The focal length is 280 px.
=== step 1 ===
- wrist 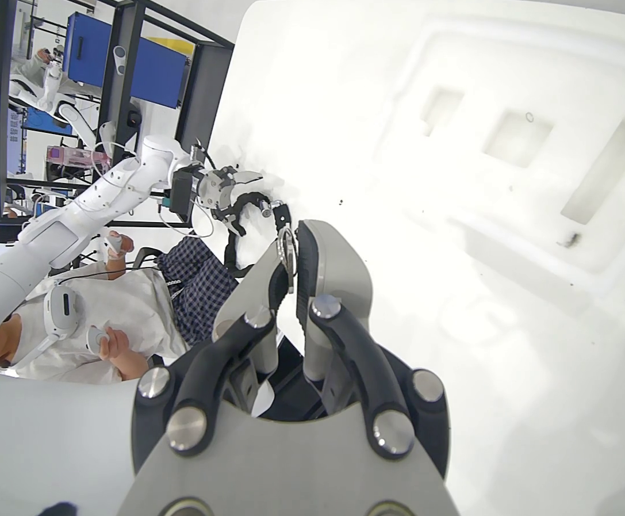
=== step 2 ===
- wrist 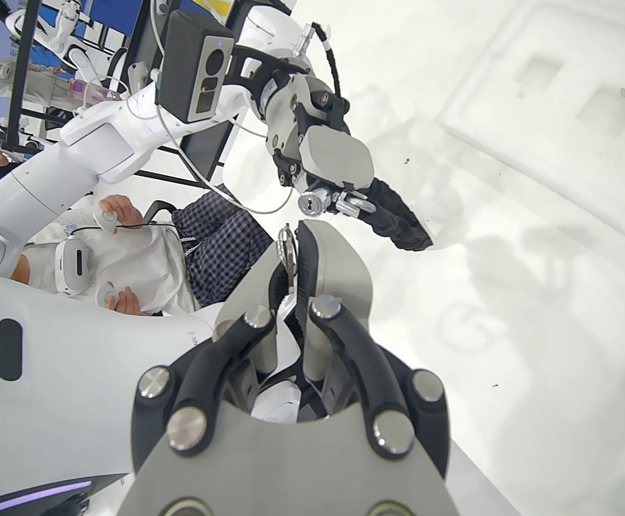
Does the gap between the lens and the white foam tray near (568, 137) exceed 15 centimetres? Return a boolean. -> True
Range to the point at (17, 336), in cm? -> 26.9
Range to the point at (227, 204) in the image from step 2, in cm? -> 89.8
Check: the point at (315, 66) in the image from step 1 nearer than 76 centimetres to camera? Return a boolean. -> True
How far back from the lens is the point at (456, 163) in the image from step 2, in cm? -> 40.4
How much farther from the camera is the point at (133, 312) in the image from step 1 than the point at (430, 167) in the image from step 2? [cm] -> 48.1
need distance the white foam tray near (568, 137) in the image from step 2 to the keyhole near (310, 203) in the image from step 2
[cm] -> 33.8
